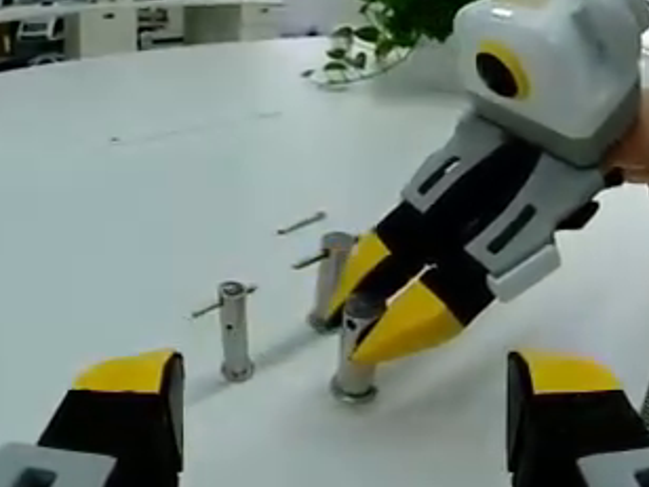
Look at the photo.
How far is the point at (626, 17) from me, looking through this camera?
about 118 mm
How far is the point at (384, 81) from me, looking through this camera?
about 895 mm
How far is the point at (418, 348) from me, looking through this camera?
about 186 mm
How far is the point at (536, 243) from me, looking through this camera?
about 166 mm
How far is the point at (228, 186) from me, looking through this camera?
about 434 mm
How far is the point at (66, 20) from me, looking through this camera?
about 2786 mm
